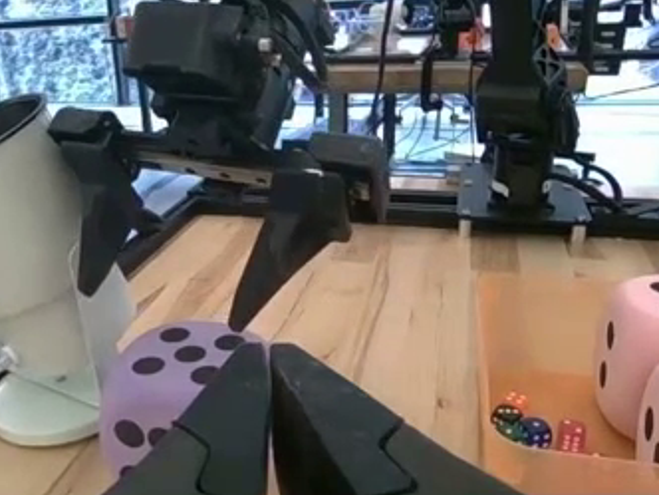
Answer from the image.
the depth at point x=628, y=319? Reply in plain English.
Point x=628, y=319 is at a depth of 15.5 in.
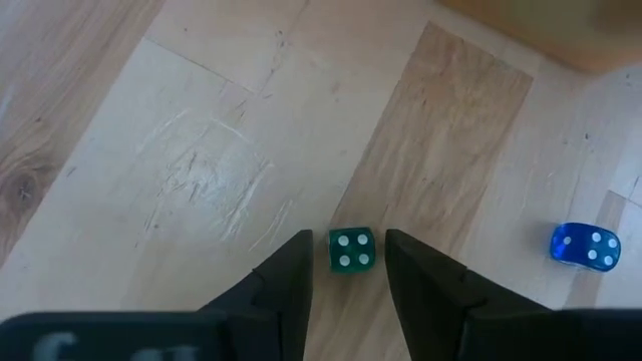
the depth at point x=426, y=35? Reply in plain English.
Point x=426, y=35 is at a depth of 4.8 in.
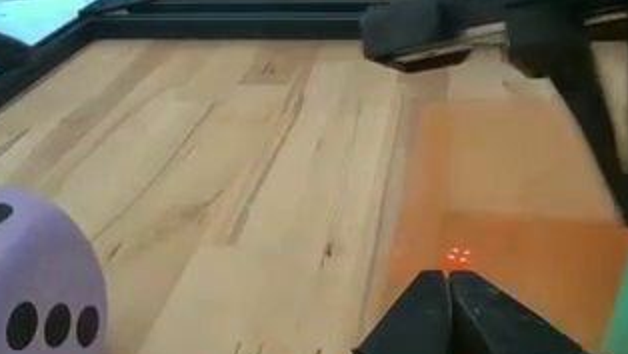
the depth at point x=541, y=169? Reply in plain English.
Point x=541, y=169 is at a depth of 13.9 in.
